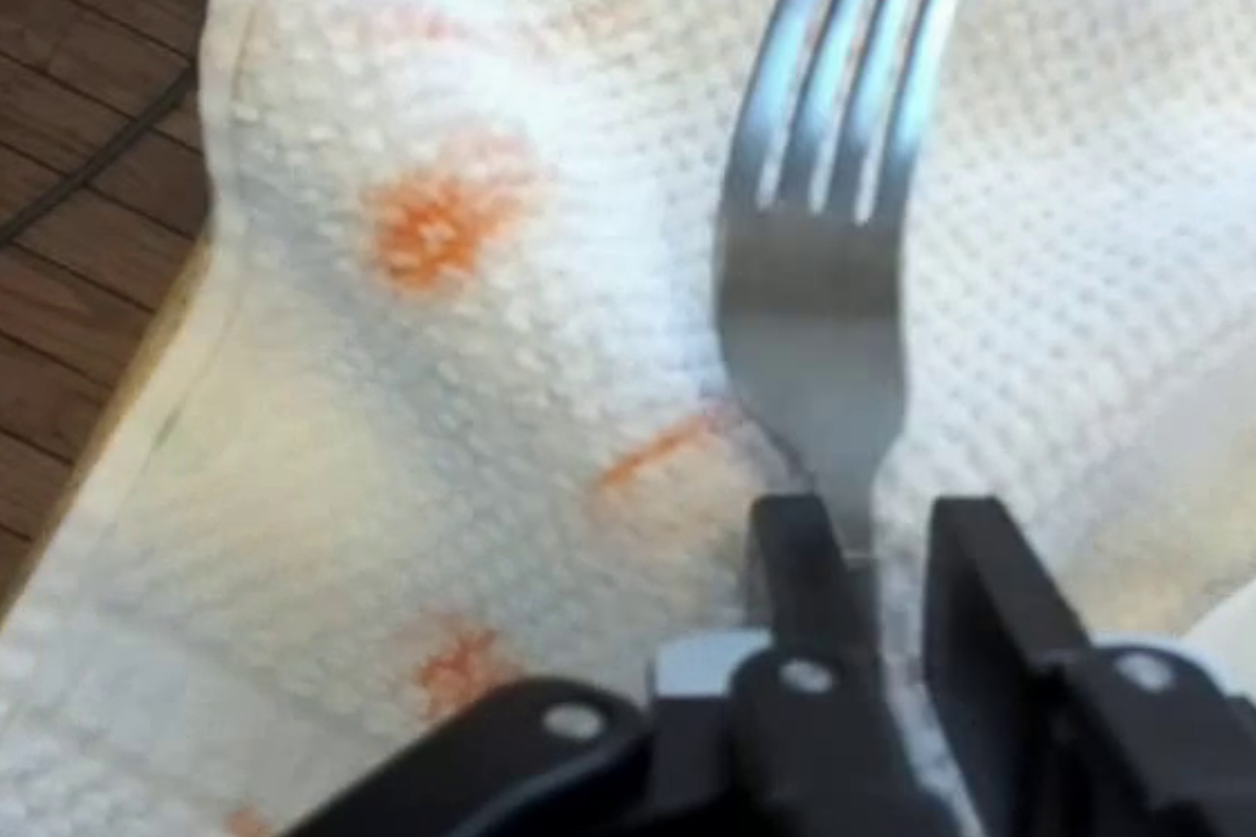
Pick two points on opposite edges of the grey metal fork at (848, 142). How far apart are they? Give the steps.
Physical span: about 2.3 cm
Edges: (737, 123), (918, 154)
Span in the image = sqrt((918 - 737)^2 + (154 - 123)^2) = 184 px
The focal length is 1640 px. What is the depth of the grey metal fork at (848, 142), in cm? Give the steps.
Depth = focal length * physical span / span in the image = 1640 * 2.3 / 184 = 20.5 cm
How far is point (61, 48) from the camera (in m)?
1.170
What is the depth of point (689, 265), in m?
0.222
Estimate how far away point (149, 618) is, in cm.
20.7
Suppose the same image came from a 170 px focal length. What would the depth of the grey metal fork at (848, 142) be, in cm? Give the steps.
Depth = focal length * physical span / span in the image = 170 * 2.3 / 184 = 2.1 cm
